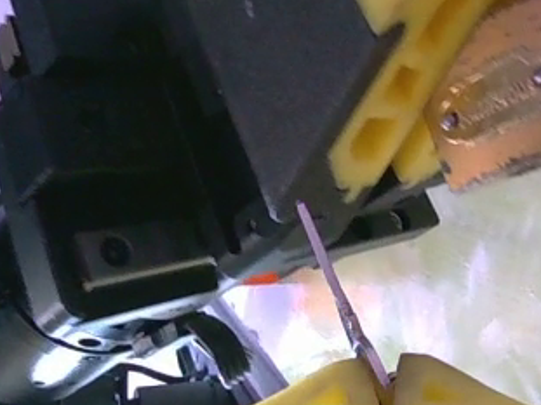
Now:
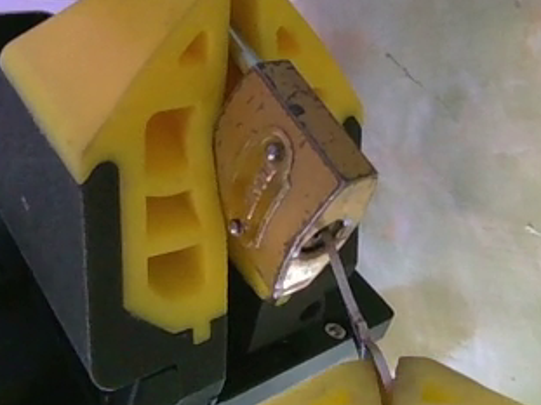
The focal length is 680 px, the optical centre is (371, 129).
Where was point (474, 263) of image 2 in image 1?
out of view
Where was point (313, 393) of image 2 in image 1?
on the gripper
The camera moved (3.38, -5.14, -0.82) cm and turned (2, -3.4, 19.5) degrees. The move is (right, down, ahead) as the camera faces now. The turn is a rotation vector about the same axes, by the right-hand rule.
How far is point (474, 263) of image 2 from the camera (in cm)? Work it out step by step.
Same point in image 1: out of view, so can't triangulate
Estimated depth ≈ 19.8 cm
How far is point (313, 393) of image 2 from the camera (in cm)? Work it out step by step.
Same point in image 1: it moves with the camera, so can't triangulate
Estimated depth ≈ 8.0 cm
